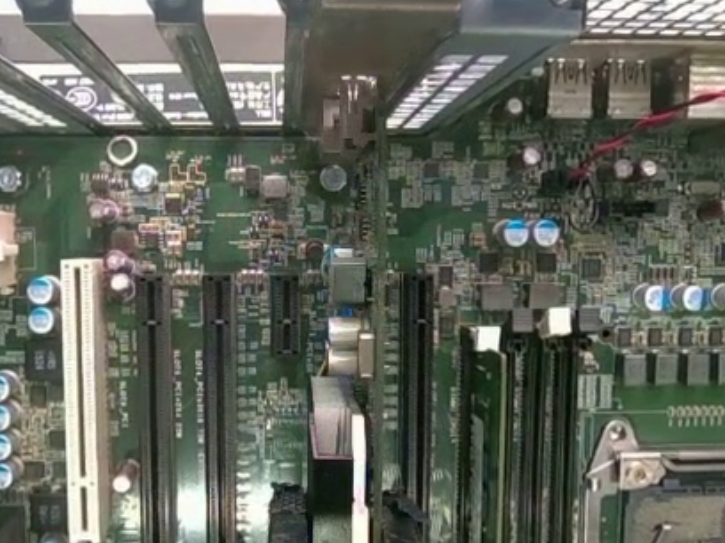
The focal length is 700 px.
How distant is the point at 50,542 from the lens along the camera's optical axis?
0.682ft

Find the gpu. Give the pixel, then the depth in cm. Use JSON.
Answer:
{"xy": [336, 465], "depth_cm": 12.5}

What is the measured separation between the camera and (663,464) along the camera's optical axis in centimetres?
23.4

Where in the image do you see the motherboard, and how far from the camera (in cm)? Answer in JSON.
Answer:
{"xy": [254, 217], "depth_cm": 21.8}

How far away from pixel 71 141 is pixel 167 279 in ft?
0.17

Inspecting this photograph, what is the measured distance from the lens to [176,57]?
12.9 centimetres

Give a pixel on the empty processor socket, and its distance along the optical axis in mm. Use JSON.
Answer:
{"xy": [702, 536], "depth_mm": 237}

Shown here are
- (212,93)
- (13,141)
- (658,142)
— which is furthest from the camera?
(658,142)

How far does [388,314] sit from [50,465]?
11.8cm

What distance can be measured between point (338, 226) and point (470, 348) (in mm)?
57

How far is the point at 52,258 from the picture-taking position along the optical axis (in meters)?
0.21

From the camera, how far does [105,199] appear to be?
21.1 cm

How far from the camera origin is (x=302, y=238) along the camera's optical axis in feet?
0.72

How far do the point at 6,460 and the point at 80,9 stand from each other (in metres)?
0.16

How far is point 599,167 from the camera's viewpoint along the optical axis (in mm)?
225

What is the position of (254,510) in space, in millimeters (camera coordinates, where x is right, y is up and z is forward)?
(-35, -77, 220)

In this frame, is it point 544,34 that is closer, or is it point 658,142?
point 544,34

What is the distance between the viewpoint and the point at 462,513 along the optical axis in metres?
0.23

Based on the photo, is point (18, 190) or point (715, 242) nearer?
point (18, 190)

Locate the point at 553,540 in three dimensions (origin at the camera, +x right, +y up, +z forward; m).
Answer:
(0.062, -0.088, 0.231)
